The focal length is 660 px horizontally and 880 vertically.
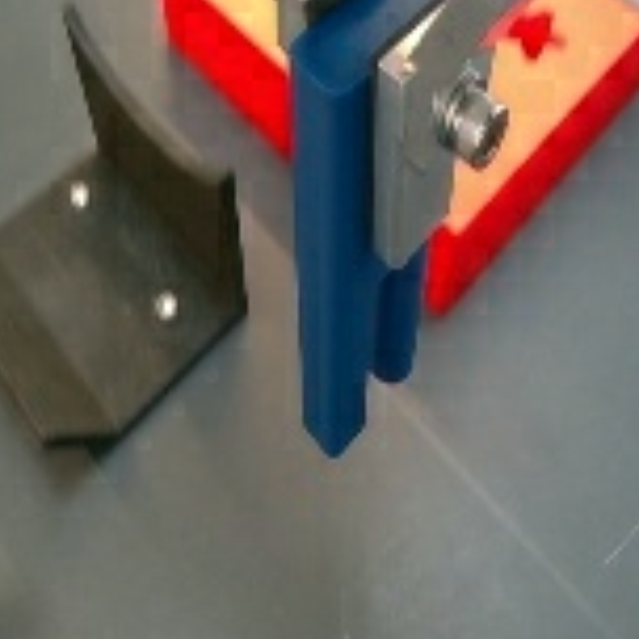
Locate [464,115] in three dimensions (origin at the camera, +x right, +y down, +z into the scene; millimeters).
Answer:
(25, -26, 112)

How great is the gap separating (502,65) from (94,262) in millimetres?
223

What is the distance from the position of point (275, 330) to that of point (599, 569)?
6.61 inches

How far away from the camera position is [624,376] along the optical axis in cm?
31.5

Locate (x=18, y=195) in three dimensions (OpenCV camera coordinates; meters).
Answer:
(-0.165, -0.051, 0.364)

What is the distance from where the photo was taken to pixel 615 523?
28.3cm

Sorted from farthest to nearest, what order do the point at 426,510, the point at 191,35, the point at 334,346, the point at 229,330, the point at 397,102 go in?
the point at 191,35 → the point at 229,330 → the point at 426,510 → the point at 334,346 → the point at 397,102

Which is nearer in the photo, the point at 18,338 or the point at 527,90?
the point at 18,338

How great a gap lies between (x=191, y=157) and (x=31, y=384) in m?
0.10

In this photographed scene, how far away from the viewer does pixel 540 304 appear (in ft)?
1.09

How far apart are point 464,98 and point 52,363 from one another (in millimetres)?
241

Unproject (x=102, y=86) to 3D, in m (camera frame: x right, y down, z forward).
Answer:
(-0.104, -0.085, 0.319)

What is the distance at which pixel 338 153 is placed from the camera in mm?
125

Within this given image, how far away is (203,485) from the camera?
0.29 m

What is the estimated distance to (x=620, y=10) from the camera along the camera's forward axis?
359 mm

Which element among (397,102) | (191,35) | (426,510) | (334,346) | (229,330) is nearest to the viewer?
(397,102)

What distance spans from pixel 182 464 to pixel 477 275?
0.531 feet

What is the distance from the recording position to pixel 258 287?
33.7cm

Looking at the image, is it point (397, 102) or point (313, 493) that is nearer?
point (397, 102)

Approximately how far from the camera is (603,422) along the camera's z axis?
304mm

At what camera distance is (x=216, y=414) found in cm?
30.6

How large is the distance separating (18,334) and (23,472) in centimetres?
4.6

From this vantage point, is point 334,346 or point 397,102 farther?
point 334,346
